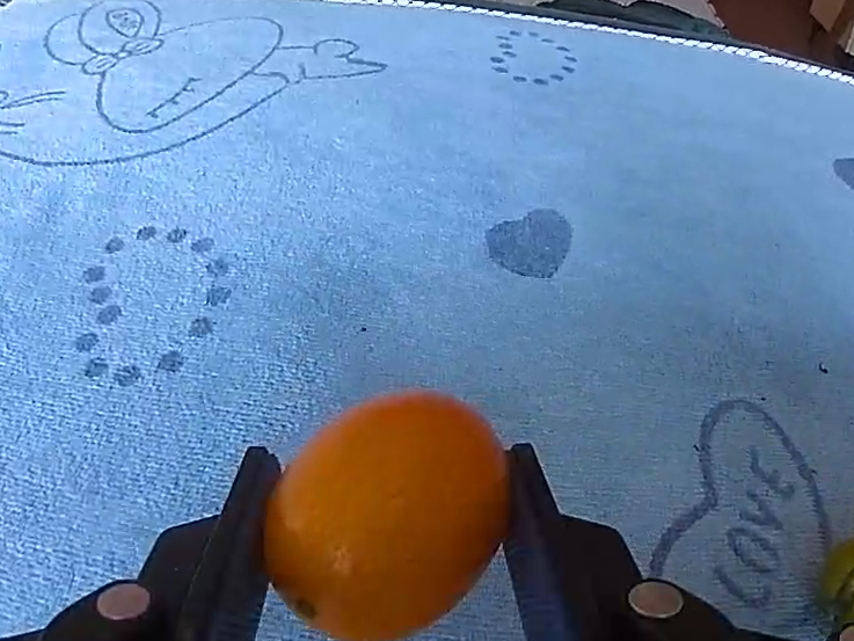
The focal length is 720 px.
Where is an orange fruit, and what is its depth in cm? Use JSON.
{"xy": [386, 519], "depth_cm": 9.7}
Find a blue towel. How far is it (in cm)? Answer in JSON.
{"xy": [773, 305], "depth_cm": 23.4}
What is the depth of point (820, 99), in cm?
38.0
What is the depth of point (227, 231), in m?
0.241
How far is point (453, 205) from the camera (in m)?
0.262
